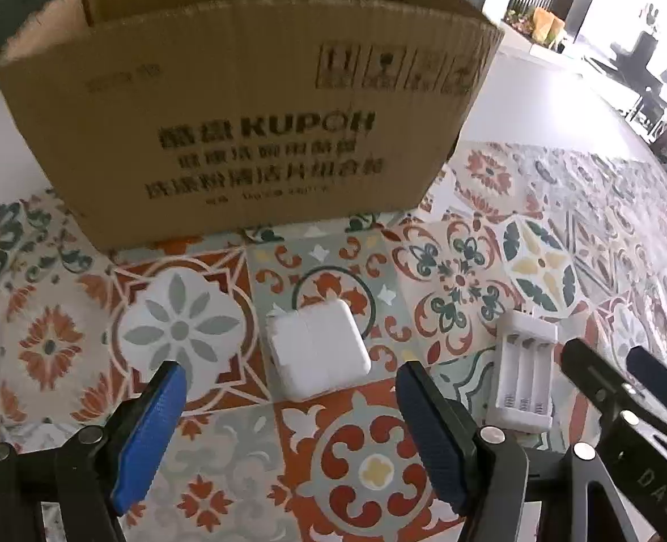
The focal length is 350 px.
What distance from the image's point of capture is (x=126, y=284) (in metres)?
0.192

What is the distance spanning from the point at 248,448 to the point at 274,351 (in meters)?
0.055

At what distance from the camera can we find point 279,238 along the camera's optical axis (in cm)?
22.6

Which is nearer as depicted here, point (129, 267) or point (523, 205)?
point (129, 267)

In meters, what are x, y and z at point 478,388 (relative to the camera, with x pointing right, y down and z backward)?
(0.092, 0.072, -0.197)

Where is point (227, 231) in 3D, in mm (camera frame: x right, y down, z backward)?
(-69, -26, -221)

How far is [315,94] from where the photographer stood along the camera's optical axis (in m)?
0.139

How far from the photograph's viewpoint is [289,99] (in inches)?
5.44

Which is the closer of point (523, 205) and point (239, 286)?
point (239, 286)

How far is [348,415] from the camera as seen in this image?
178mm

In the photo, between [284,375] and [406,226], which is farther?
[406,226]

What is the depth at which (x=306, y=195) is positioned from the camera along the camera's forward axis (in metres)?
0.205

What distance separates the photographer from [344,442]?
6.72 inches

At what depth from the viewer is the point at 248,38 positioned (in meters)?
0.106

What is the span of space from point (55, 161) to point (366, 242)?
19.4 centimetres

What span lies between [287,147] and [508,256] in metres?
0.190

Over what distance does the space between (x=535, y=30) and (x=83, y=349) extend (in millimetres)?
2863
